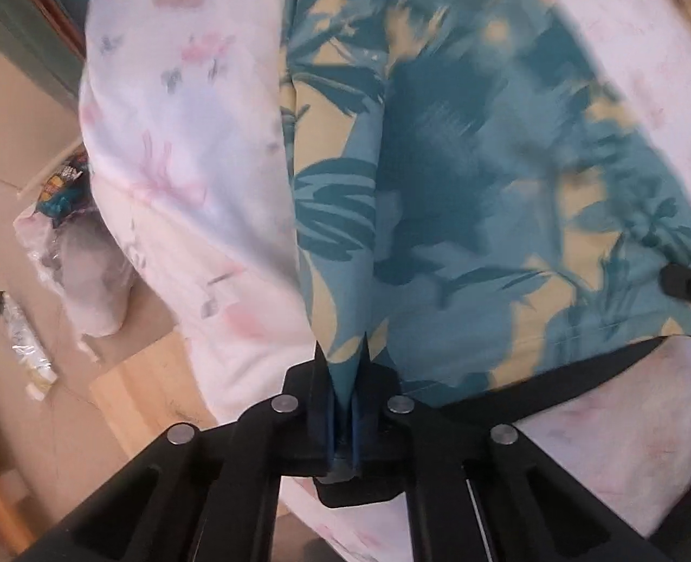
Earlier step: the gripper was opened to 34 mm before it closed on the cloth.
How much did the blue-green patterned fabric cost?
The photo can't show what the fabric cost.
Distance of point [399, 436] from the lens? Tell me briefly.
I'd estimate 7.3 cm.
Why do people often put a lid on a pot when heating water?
A lid keeps heat and steam in, so the water boils sooner.
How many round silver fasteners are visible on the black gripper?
There are four round silver fasteners on the gripper.
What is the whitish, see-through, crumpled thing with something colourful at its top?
A plastic bag
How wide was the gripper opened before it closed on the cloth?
34 mm
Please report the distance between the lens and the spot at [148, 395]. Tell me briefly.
46.6 cm, roughly.
